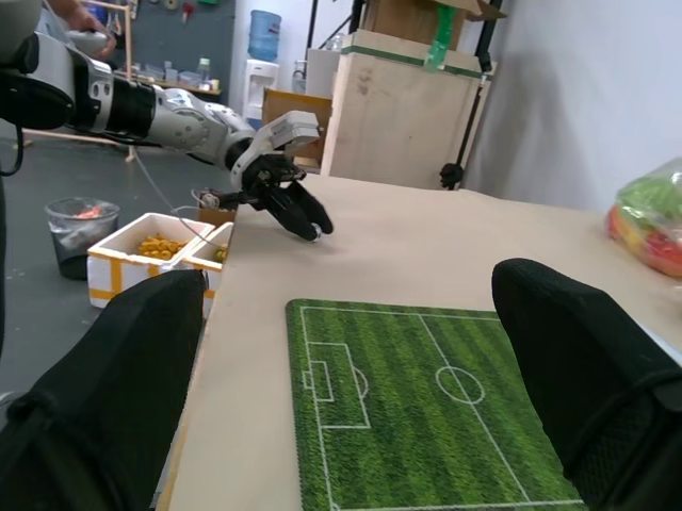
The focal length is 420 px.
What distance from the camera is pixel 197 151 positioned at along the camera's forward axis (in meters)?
0.48

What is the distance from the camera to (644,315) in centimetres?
45.6

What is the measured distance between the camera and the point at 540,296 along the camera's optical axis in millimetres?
81

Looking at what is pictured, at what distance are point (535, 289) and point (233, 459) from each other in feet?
0.61

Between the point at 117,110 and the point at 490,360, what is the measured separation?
16.03 inches

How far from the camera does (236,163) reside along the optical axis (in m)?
0.47

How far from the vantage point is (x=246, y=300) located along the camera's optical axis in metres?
0.35

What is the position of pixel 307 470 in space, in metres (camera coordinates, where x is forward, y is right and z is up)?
(0.212, -0.014, -0.109)

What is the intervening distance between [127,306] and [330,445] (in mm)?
185

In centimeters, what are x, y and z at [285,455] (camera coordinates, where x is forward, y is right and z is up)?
(21.9, -2.7, -10.5)

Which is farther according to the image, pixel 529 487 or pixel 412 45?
pixel 412 45

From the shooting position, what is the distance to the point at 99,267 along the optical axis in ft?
4.78

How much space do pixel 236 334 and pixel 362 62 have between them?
43.19 inches

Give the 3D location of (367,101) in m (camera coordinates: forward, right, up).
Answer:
(1.253, 0.093, 0.457)

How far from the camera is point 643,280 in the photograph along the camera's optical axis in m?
0.56

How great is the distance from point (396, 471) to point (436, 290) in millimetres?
230

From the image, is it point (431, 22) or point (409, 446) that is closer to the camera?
point (409, 446)

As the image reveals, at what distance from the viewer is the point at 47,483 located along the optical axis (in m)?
0.05

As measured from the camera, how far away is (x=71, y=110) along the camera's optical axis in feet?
1.21

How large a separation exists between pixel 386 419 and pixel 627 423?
0.20 meters

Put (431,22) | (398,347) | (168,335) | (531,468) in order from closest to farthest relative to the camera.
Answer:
(168,335), (531,468), (398,347), (431,22)

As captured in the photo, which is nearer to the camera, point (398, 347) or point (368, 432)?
point (368, 432)

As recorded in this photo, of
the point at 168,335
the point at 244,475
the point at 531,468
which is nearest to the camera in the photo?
the point at 168,335
